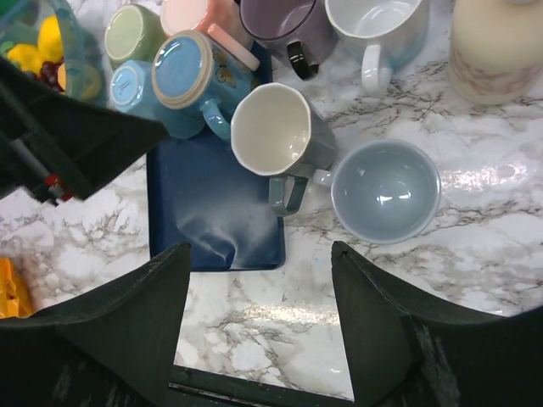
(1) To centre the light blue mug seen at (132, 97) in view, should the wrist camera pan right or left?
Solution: left
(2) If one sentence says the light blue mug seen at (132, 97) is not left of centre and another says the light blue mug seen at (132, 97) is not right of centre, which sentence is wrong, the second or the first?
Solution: the first
